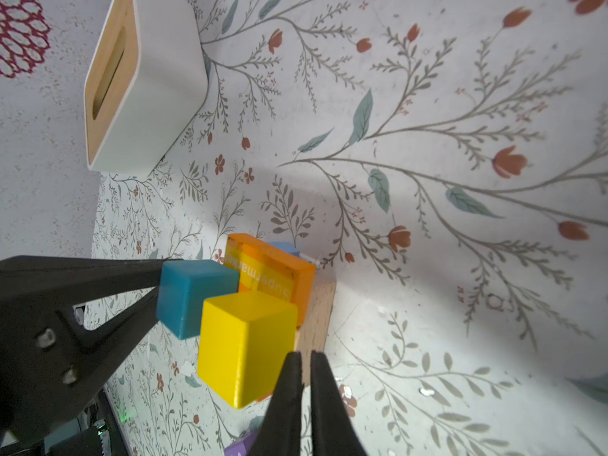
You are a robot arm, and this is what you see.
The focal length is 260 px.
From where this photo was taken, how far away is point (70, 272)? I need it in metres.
about 0.121 m
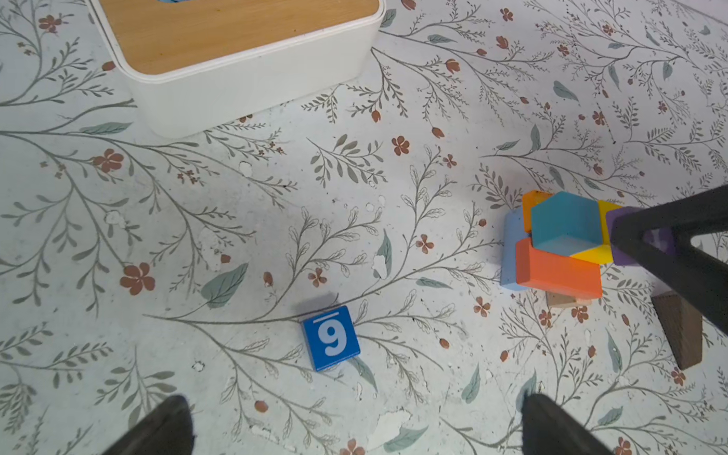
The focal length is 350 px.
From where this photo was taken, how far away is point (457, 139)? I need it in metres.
about 0.309 m
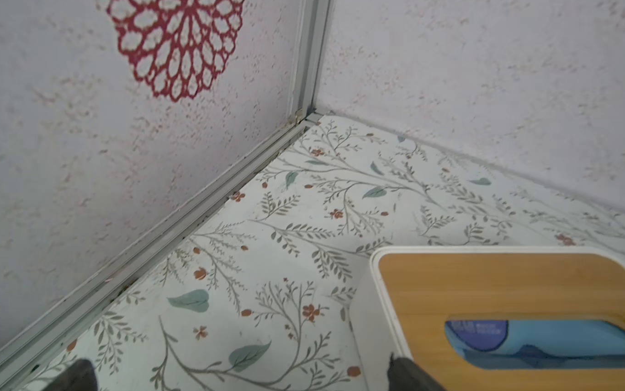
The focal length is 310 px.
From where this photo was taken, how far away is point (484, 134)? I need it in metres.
about 0.476 m
